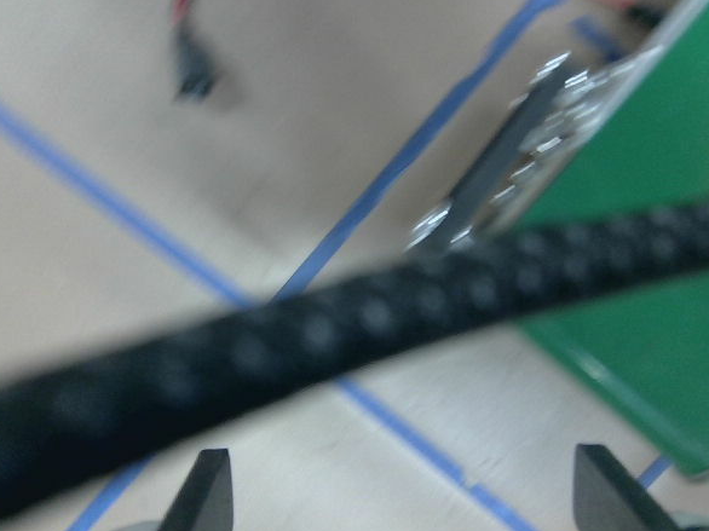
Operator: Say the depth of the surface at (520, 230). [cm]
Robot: The depth is 24.2 centimeters.
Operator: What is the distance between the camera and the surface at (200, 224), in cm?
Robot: Roughly 30.5 centimeters.
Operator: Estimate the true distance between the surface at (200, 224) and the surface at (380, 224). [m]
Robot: Looks like 0.098 meters.
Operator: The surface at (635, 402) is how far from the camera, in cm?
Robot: The depth is 25.9 centimeters.
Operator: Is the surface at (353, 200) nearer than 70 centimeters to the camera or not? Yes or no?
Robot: Yes
